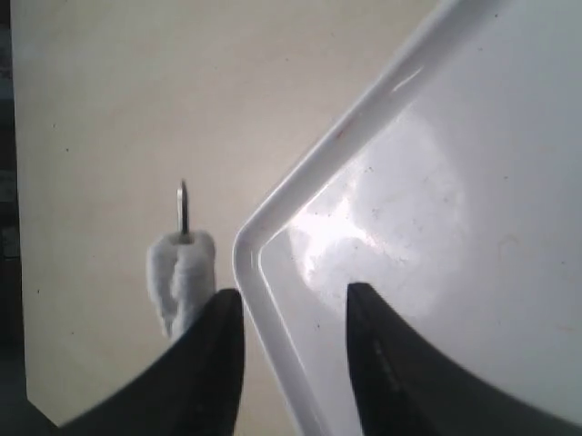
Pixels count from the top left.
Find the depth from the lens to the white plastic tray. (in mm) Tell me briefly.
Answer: 199 millimetres or so.
